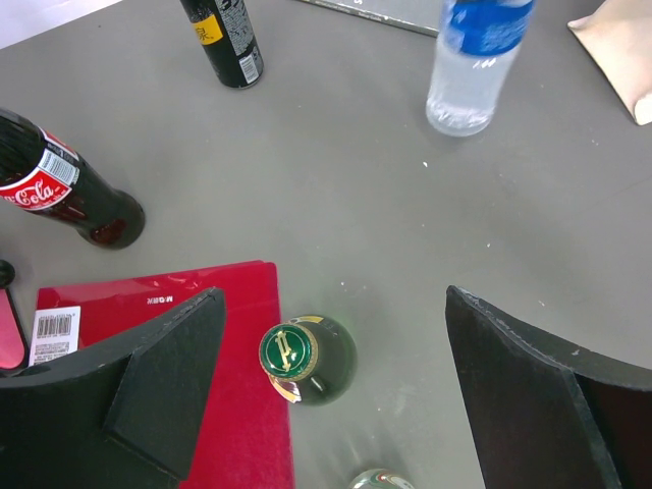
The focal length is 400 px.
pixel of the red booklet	153,306
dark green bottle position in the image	304,357
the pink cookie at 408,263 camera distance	can't see any pink cookie
